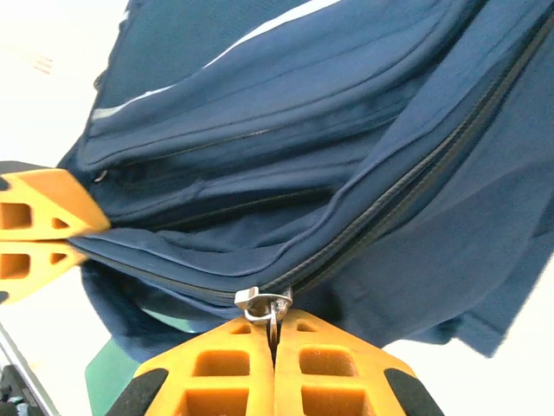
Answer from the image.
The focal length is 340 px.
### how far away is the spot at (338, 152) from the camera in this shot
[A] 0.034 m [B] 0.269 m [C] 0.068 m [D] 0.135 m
D

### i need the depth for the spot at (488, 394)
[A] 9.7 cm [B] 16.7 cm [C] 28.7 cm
B

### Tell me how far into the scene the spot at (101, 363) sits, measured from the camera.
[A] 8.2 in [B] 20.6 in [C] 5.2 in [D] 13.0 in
D

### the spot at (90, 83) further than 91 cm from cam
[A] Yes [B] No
B

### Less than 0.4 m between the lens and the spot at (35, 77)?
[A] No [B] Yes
A

